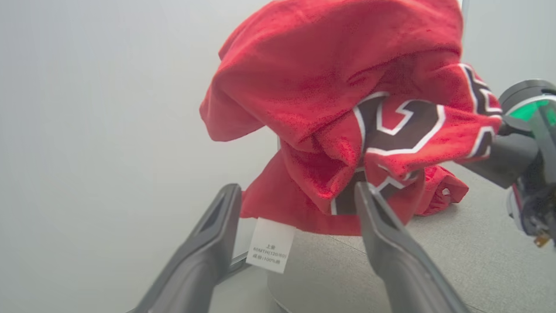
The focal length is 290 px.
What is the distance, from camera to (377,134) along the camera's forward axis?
4.88 inches

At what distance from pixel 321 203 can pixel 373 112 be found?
5.1 cm

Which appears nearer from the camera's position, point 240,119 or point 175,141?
point 240,119

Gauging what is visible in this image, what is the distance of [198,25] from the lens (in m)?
0.659

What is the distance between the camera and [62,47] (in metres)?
0.511

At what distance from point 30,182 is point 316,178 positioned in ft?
1.959

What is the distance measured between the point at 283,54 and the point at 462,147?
3.25 inches

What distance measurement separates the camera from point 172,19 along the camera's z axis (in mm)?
620

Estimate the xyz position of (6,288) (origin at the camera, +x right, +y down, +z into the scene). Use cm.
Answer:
(-49.5, 24.1, 53.7)

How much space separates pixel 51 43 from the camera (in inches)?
19.64

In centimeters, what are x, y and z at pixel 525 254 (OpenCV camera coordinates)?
(36.8, 14.7, 39.1)

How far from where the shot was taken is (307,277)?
55.0 centimetres

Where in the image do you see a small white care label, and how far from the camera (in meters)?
(271, 244), 0.169 meters

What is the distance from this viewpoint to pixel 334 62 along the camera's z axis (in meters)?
0.127

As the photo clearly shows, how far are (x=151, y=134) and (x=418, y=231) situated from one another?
0.570 m

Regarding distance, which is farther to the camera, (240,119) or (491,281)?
(491,281)

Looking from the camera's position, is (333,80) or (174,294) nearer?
(174,294)

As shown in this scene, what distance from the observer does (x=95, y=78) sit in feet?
1.819
